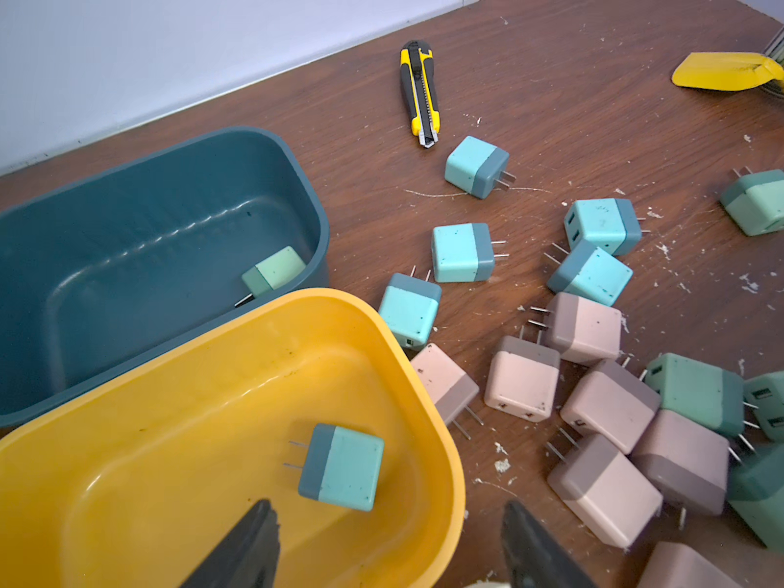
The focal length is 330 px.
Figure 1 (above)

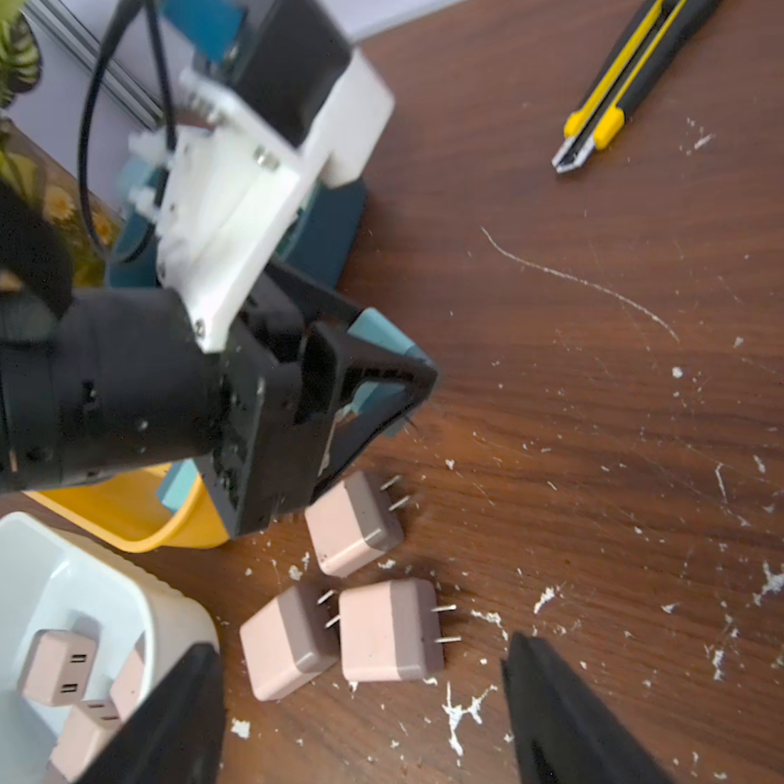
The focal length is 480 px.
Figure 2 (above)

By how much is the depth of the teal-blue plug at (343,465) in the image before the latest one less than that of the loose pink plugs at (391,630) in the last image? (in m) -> 0.041 metres
